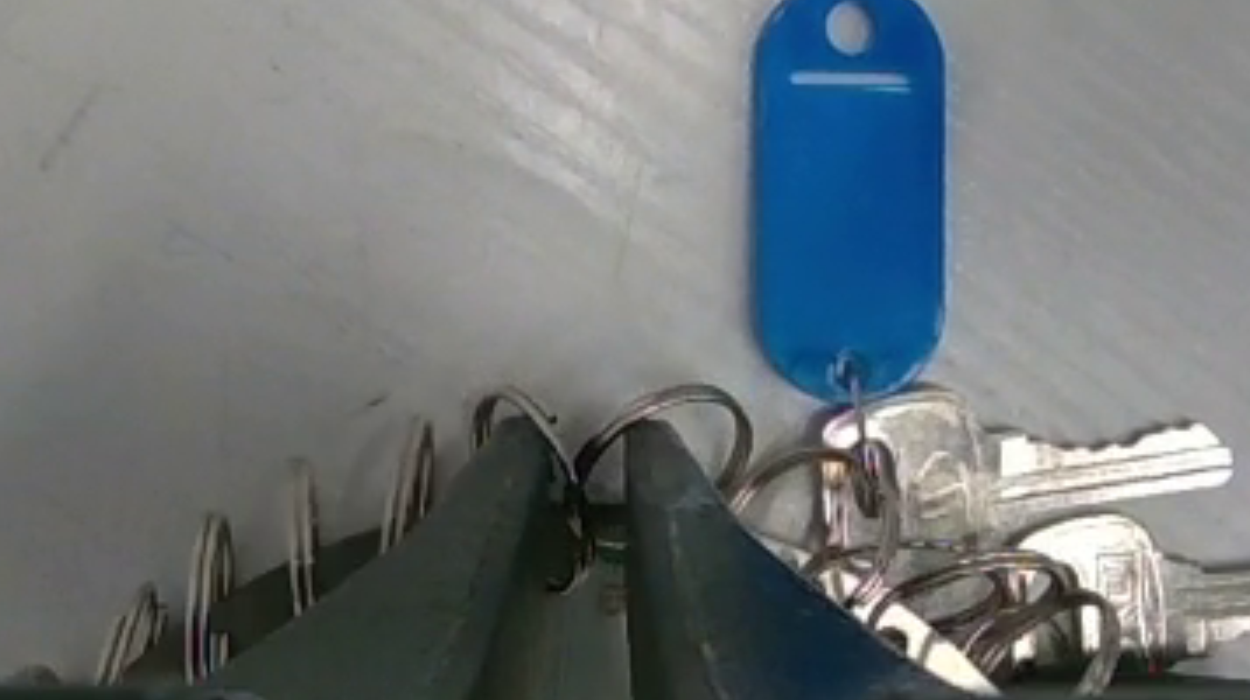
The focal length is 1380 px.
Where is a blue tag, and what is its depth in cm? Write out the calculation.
Location: (849, 64)
Edge pixels: (754, 185), (943, 185)
Apparent size = 943 - 754 = 189 px
Actual size ≈ 2.2 cm
Distance = focal length × actual size / apparent size = 1380 × 2.2 / 189 = 16.1 cm
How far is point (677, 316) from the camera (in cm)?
15.5
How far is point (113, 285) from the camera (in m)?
0.146
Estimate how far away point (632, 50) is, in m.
0.153
